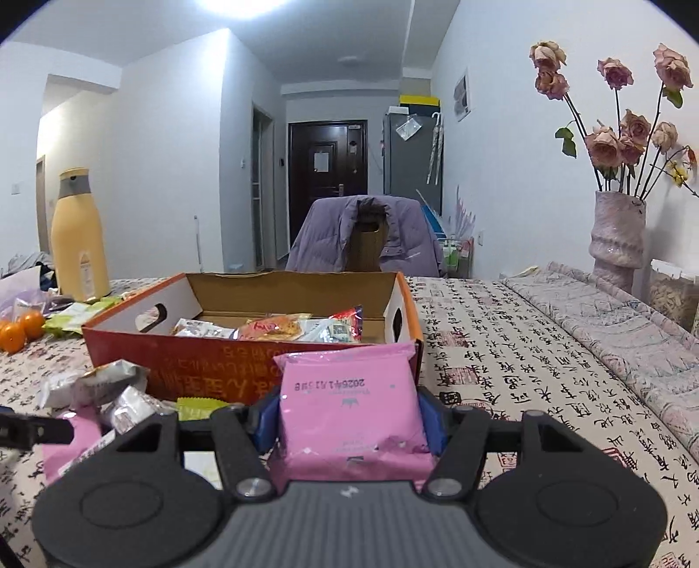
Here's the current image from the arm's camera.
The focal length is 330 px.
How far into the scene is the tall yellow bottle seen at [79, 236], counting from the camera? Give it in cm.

51.0 centimeters

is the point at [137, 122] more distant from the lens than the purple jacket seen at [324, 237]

Yes

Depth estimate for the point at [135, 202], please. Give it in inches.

100.8 inches

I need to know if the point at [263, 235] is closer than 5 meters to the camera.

Yes

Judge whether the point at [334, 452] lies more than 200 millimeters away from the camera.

No

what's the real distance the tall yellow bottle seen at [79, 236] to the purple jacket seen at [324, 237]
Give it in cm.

88.7 centimeters

